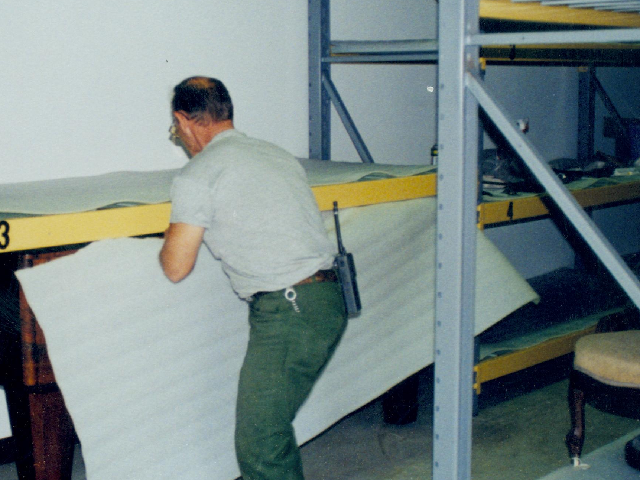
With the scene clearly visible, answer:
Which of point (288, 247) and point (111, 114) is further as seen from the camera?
point (111, 114)

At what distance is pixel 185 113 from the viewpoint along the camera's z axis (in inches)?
117

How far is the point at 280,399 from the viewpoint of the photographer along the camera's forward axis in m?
2.83

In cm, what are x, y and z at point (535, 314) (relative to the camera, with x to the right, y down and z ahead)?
(122, 43, 505)

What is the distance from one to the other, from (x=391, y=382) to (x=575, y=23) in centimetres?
171

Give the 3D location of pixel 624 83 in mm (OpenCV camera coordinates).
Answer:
(2517, -1315, 7389)

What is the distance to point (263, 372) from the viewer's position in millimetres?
2835

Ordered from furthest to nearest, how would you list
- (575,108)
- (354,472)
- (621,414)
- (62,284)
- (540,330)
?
(575,108) → (540,330) → (354,472) → (621,414) → (62,284)

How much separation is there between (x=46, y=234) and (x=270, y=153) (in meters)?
0.81

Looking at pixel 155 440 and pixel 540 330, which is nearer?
pixel 155 440

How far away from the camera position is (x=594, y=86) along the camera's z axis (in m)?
6.38

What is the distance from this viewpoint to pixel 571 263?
6.90m

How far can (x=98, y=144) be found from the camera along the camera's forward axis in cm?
395

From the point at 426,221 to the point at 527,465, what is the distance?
117 cm

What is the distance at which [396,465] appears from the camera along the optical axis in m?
3.94

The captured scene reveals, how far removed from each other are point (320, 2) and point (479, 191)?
146 centimetres

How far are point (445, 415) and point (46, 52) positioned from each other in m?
2.37

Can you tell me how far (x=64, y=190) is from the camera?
10.8 ft

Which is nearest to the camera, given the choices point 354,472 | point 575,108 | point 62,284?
point 62,284

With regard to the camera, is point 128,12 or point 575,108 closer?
point 128,12

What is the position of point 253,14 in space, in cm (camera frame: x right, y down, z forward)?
(-36, -121, 451)

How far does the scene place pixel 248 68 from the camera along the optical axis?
4.51m

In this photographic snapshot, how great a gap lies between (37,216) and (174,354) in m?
0.75
